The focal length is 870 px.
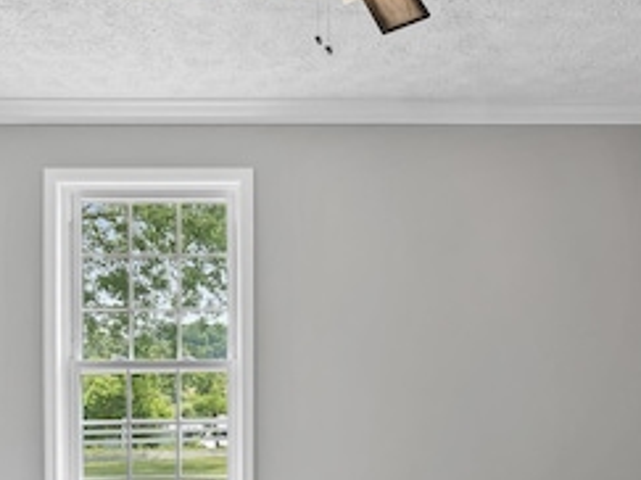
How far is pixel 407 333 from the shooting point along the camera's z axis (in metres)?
4.26

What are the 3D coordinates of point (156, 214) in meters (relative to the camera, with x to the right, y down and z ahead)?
(-0.82, -0.11, 4.41)

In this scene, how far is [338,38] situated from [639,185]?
5.93 ft

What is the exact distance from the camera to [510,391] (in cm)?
424

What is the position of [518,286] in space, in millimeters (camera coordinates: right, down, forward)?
(968, 238, 4307)

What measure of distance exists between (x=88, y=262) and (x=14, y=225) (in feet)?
1.28

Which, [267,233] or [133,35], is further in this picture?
[267,233]

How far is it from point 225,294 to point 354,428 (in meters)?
0.93

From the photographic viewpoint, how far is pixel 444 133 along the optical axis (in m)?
4.39

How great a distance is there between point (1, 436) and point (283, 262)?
1615 millimetres

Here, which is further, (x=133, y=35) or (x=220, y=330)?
(x=220, y=330)

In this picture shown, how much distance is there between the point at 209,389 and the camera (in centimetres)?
429

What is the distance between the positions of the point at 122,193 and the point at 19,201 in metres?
0.50

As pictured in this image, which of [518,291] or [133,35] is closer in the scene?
[133,35]

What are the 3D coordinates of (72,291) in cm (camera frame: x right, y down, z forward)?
(-123, 26, 431)

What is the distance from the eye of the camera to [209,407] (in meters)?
4.27

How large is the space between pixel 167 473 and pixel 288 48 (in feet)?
6.95

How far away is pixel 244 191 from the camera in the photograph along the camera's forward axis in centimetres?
434

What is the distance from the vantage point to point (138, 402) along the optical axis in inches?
169

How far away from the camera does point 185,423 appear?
4.26 metres

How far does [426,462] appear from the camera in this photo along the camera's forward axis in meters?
4.19
